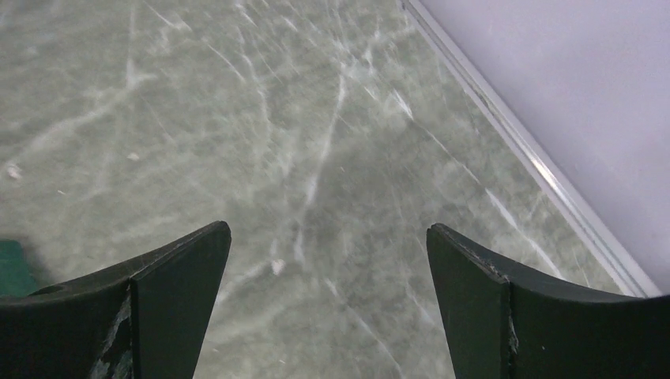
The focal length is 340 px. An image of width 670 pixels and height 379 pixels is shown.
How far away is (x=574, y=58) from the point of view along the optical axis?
24.3 cm

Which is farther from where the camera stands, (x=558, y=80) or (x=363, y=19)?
(x=363, y=19)

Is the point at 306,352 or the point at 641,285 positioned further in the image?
the point at 641,285

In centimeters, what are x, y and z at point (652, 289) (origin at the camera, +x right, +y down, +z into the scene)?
(20.9, 6.8, 22.8)

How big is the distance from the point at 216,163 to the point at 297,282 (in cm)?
10.4

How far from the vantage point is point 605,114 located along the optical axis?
23.7 cm

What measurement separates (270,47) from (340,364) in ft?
0.843

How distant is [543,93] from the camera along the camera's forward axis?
0.908 feet

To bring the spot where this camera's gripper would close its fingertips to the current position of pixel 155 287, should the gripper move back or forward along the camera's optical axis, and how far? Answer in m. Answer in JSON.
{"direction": "back", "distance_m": 0.060}

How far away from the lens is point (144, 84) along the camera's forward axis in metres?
0.276

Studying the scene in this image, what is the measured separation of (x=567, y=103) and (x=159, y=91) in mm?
321

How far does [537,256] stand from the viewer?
0.226m

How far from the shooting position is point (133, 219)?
222mm

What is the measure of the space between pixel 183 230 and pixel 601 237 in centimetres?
28.8

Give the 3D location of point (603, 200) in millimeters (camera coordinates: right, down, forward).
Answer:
(199, 9, 258)

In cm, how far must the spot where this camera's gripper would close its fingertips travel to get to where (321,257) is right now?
7.3

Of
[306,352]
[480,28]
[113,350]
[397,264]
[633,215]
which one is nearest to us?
[113,350]

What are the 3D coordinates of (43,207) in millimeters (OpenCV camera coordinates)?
(-195, 13, 223)

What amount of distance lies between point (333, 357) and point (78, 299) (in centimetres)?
15.0

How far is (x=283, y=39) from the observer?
30.9cm

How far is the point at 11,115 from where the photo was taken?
0.254 metres

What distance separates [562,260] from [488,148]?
9.3 cm

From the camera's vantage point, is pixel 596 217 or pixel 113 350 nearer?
pixel 113 350

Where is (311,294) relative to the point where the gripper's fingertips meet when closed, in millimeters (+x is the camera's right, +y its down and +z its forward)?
(-12, 46, 57)

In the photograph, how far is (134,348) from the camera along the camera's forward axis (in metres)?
0.080

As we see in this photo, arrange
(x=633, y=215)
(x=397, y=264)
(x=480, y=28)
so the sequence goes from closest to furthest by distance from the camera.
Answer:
(x=397, y=264), (x=633, y=215), (x=480, y=28)

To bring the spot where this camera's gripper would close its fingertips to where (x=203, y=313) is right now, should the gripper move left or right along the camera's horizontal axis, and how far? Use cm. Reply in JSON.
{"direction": "left", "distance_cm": 4.2}
